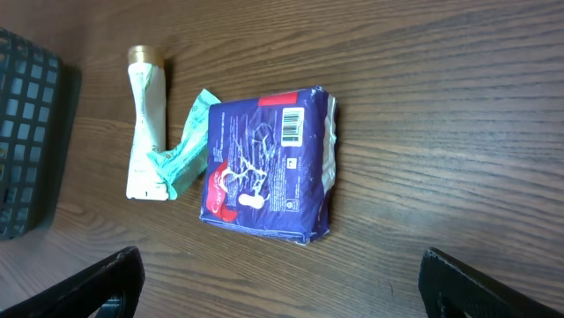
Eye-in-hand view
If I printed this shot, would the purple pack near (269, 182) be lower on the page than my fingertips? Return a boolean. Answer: False
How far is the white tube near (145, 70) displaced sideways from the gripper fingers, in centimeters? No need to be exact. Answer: Left 18 cm
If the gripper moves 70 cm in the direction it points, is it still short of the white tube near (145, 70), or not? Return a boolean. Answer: False
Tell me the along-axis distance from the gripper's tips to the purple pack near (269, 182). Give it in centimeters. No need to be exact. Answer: ~14 cm
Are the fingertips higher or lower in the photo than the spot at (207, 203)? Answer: Lower
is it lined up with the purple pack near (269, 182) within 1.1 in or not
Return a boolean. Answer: False
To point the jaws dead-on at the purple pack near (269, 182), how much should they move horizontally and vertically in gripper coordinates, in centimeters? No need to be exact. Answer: Left 1 cm, down 5 cm
